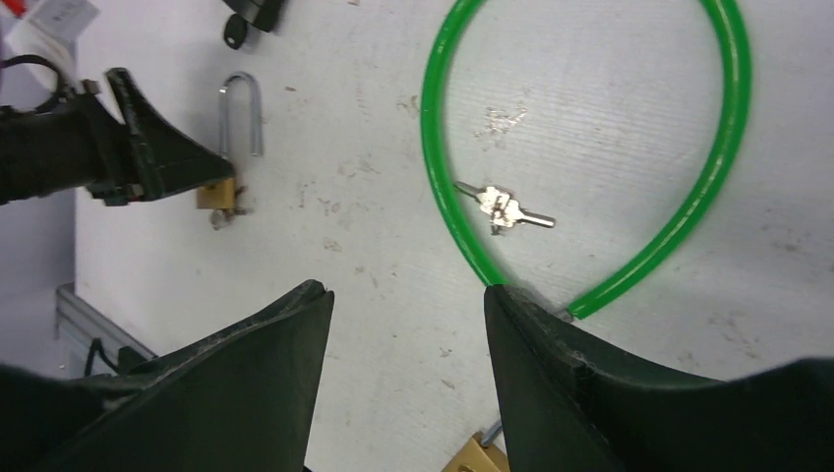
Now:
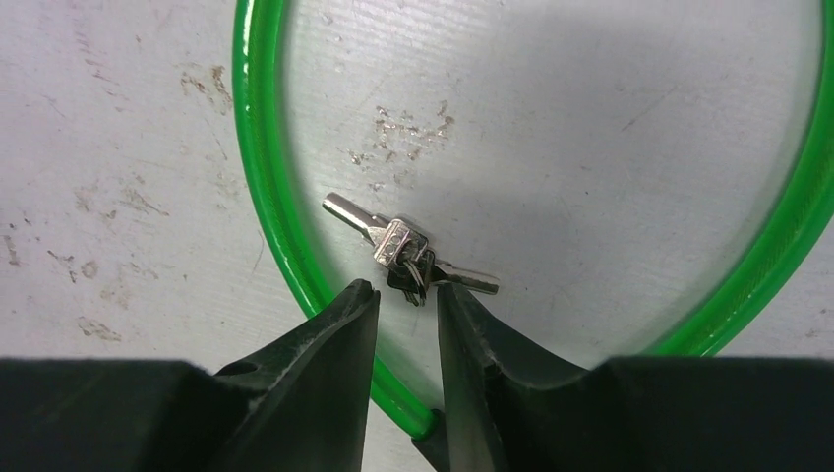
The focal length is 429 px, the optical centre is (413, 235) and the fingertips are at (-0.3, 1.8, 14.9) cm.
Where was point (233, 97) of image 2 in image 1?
[419, 109]
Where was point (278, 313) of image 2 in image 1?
[429, 229]
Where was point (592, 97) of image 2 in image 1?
[597, 90]
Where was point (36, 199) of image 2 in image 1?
[320, 170]
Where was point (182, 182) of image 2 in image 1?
[389, 155]
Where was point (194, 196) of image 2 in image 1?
[394, 162]
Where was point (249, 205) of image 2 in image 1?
[420, 164]
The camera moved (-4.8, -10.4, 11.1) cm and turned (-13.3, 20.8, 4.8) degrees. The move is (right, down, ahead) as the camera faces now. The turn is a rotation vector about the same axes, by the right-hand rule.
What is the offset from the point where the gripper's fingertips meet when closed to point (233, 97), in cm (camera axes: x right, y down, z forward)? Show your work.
Same point in image 1: (419, 109)
Lens distortion: small
Without the rotation = (419, 109) rotated by (13.3, -20.8, -4.8) degrees = (230, -18)
Parallax in y = -18 - 97 = -115 px
Pixels from centre = -18 - 235 = -253 px
Depth = (focal length * move down - pixels from centre * move ahead) / parallax = (429 * (-10.4) - (-253) * 11.1) / (-115) = (-4461.6 - (-2808.3)) / (-115) = -1653.3 / (-115) = 14.4 cm
Right of the camera = (x - centre x) * depth / focal length = (233 - 413) * 14.4 / 429 = -6.0 cm
Down from the camera = (y - centre y) * depth / focal length = (97 - 235) * 14.4 / 429 = -4.6 cm
From the fingertips = (right, down, depth) - fingertips = (-6.0, -4.6, 14.4) - (-0.3, 1.8, 14.9) = (-5.7, -6.4, -0.5) cm
Is that point where the fingertips would close? no
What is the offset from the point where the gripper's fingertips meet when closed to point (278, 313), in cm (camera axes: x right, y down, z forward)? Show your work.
Same point in image 1: (429, 229)
Lens distortion: small
Without the rotation = (429, 229) rotated by (13.3, -20.8, -4.8) degrees = (260, 128)
Parallax in y = 128 - 313 = -185 px
Pixels from centre = 128 - 235 = -107 px
Depth = (focal length * move down - pixels from centre * move ahead) / parallax = (429 * (-10.4) - (-107) * 11.1) / (-185) = (-4461.6 - (-1187.7)) / (-185) = -3273.9 / (-185) = 17.7 cm
Right of the camera = (x - centre x) * depth / focal length = (278 - 413) * 17.7 / 429 = -5.6 cm
Down from the camera = (y - centre y) * depth / focal length = (313 - 235) * 17.7 / 429 = 3.2 cm
From the fingertips = (right, down, depth) - fingertips = (-5.6, 3.2, 17.7) - (-0.3, 1.8, 14.9) = (-5.3, 1.4, 2.8) cm
Is that point where the fingertips would close? no
